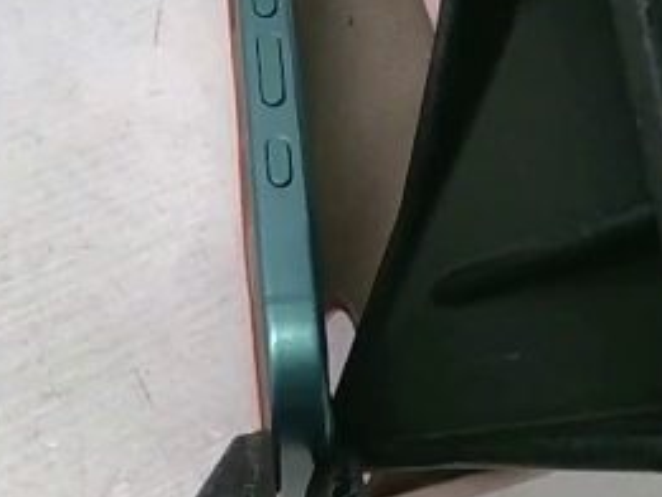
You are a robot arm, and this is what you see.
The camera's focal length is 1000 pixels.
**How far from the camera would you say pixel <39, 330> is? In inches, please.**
9.9 in

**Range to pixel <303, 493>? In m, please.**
0.125 m

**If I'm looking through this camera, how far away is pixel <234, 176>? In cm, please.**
27.4 cm

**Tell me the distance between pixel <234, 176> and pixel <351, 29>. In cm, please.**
11.4 cm

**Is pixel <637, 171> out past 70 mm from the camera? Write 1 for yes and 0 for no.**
1

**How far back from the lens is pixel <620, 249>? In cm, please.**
10.2 cm

